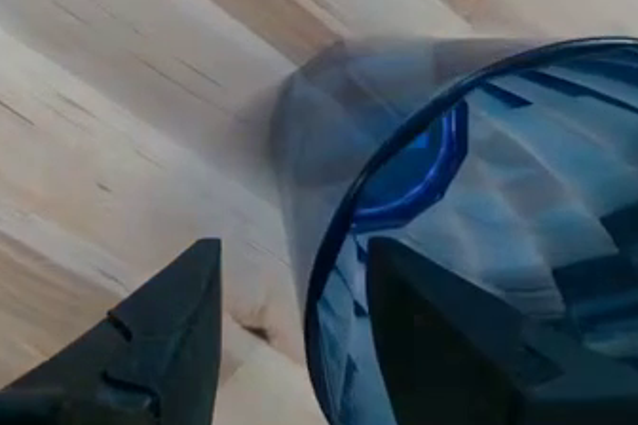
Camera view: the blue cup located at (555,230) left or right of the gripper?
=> right
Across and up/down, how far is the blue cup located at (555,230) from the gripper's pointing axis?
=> right: 8.5 cm, down: 3.2 cm
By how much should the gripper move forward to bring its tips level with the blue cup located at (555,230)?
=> ~7.3 cm
